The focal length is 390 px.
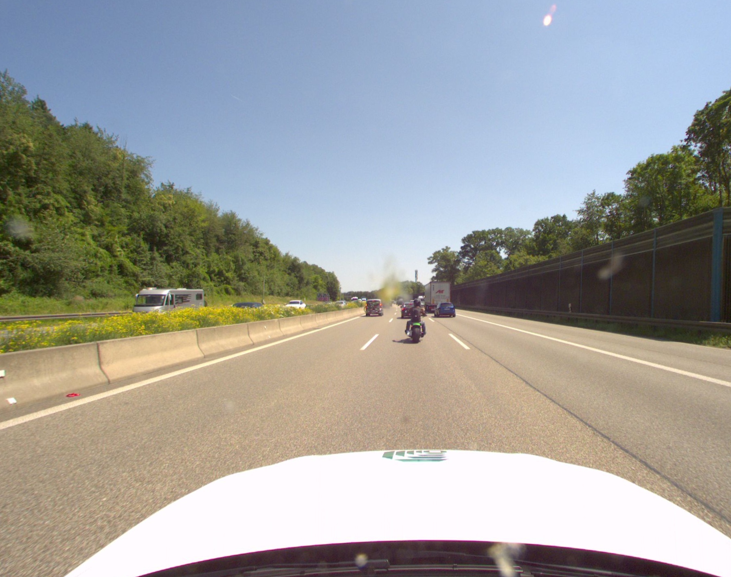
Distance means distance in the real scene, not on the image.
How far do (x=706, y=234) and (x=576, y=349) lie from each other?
8419 mm

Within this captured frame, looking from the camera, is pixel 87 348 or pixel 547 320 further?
pixel 547 320

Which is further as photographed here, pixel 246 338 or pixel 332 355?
pixel 246 338

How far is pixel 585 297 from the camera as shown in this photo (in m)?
24.6

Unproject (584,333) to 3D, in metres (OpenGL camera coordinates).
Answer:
(9.99, -2.02, -16.84)

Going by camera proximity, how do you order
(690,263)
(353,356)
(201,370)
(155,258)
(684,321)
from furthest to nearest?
(155,258) > (690,263) > (684,321) > (353,356) > (201,370)

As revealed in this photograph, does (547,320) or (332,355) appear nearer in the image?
(332,355)

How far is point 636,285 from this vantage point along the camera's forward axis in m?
18.8

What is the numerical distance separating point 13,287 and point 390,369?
40346 millimetres

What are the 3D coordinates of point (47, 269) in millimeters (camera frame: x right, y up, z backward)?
(-27330, 1488, -38009)

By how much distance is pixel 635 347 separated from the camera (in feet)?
37.0

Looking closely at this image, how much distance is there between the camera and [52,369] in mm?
7245

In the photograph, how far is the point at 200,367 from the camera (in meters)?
10.1

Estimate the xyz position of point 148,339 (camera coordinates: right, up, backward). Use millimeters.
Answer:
(-4928, -1181, -9748)

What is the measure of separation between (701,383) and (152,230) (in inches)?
2655

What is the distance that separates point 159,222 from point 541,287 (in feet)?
171

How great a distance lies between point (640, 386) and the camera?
6.23 metres

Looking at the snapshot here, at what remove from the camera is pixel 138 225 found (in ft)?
199

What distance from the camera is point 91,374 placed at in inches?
313

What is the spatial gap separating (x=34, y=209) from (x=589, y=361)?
57.3 m

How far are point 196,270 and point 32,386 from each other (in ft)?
206

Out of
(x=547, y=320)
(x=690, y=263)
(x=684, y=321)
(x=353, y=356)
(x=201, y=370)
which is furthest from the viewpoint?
(x=547, y=320)

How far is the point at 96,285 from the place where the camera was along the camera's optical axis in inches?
1779
